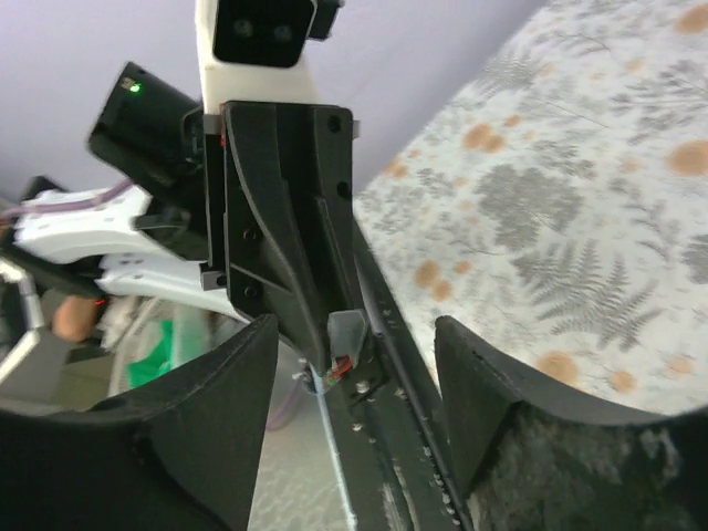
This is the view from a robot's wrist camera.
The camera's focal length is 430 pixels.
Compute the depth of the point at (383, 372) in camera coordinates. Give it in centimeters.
54.7 centimeters
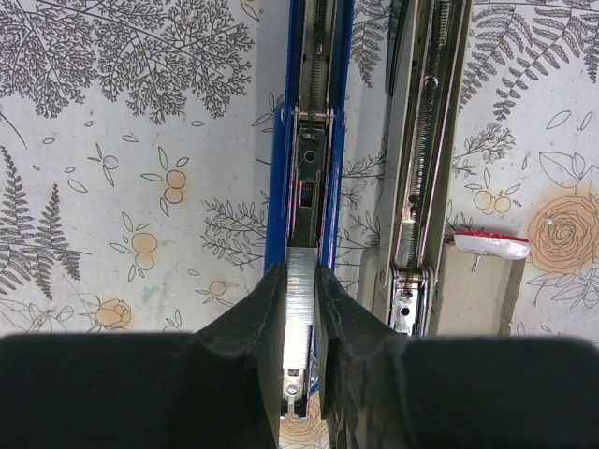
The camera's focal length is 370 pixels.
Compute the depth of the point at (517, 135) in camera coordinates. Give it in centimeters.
17.3 centimeters
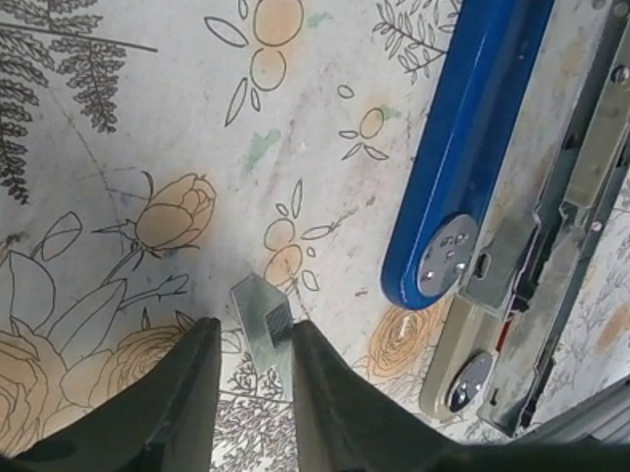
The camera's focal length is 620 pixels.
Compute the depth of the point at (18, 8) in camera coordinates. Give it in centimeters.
8.9 centimeters
